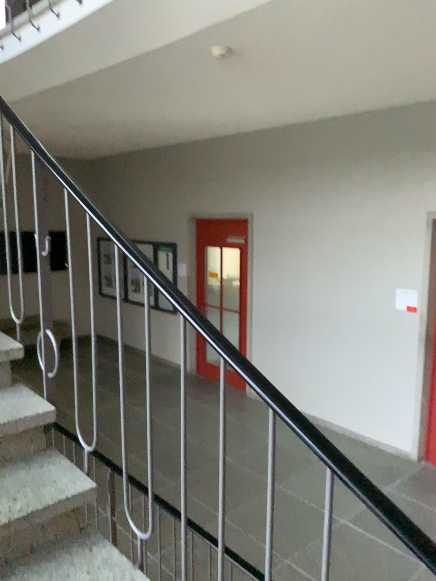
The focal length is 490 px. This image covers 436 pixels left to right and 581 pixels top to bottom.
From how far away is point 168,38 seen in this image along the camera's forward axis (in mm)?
2801

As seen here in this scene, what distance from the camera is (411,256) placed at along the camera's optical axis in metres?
4.62

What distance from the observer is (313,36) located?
2.76 m

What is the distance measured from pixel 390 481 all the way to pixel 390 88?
3.58 metres

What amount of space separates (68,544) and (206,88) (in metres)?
3.30

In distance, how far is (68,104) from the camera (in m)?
4.30

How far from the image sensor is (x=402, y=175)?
15.3 ft

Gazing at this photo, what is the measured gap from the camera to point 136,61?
317 cm

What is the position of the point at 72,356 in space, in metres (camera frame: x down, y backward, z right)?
(0.25, -1.71, -0.51)

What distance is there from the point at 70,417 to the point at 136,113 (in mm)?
3632

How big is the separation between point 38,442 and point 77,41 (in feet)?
8.43

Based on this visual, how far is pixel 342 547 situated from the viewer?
352 cm

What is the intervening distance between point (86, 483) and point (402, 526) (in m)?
1.06

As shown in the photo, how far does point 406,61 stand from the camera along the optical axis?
3164 mm

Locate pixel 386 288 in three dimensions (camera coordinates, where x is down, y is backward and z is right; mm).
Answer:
(41, -4852, 1690)

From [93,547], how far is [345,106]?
430 centimetres

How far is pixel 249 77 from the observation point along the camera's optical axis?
3.51 metres

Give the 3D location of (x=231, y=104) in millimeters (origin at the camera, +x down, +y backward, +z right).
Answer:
(-1627, -4391, 132)
